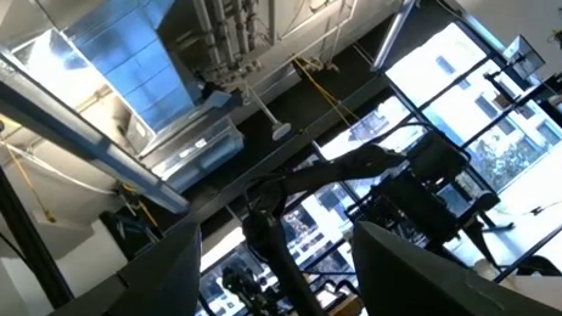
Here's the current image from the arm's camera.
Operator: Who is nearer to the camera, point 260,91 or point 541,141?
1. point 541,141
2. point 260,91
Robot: 1
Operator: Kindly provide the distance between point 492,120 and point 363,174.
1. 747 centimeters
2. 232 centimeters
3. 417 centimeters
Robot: 3
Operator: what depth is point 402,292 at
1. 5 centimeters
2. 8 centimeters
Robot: 2
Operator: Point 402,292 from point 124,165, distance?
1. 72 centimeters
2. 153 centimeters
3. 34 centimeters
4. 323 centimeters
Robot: 4
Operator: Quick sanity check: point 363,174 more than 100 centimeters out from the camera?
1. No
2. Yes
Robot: 1
